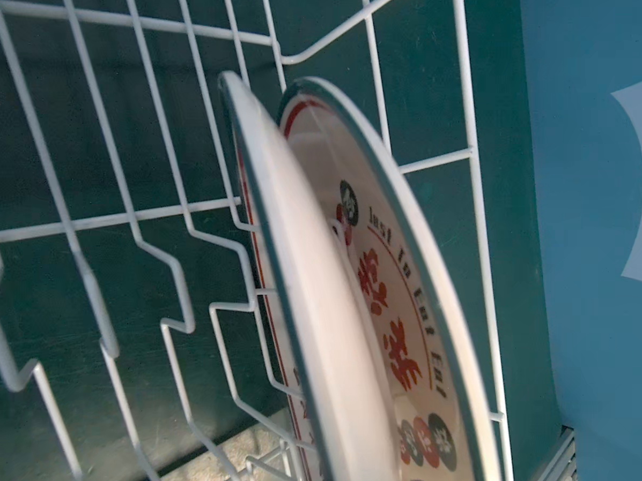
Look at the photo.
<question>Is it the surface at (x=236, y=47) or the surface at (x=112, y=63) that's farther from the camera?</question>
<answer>The surface at (x=236, y=47).</answer>
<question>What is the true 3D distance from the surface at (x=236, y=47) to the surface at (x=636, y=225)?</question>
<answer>50.2 centimeters.</answer>
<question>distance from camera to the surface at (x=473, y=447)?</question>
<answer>7.9 centimeters.</answer>
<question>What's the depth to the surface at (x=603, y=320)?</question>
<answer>48.2 centimeters.</answer>
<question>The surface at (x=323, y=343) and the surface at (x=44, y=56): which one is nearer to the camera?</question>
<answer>The surface at (x=323, y=343).</answer>
